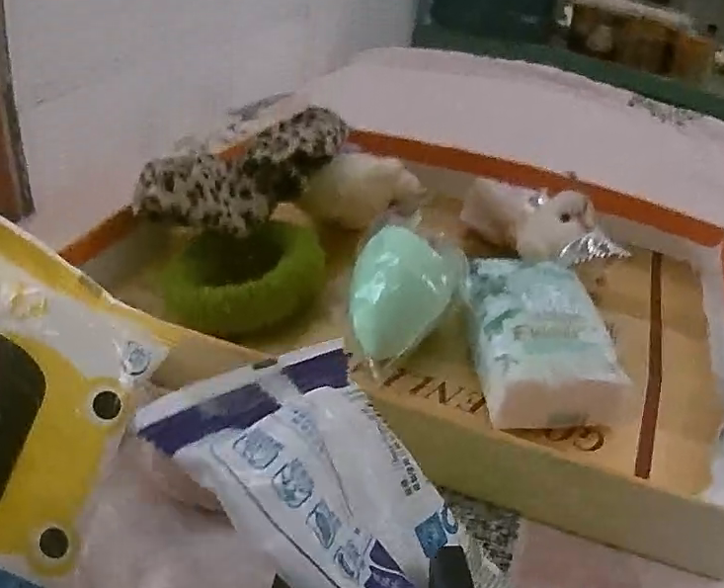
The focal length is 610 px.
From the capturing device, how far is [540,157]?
0.483m

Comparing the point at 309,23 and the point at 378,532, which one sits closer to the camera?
the point at 378,532

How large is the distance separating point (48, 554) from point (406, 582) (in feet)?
0.339

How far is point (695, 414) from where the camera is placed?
0.223m

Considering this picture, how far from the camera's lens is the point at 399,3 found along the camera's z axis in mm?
1034

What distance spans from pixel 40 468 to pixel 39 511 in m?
0.011

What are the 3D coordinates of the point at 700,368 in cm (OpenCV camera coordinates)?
(15.6, 2.9, 24.9)

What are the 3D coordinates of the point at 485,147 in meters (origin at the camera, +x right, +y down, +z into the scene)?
(0.100, -0.123, 0.489)

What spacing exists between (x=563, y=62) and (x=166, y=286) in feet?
3.467

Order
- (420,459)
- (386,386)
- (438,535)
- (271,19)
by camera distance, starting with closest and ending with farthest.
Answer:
(438,535) → (420,459) → (386,386) → (271,19)

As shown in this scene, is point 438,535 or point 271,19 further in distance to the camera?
point 271,19

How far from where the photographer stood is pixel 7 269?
152 mm

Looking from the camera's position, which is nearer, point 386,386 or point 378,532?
point 378,532

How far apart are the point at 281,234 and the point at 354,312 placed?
0.076 m

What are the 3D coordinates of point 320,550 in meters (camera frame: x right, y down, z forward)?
(-0.007, 0.040, 0.089)

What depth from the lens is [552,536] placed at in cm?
17.8

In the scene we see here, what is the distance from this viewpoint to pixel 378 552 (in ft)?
0.315

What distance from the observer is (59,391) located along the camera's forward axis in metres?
0.150

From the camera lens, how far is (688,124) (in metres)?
0.643

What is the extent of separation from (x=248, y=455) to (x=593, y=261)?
0.205 m

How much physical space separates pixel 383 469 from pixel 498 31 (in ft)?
4.017

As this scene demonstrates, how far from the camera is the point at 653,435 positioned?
21.4cm

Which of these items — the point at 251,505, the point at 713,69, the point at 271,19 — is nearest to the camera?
the point at 251,505
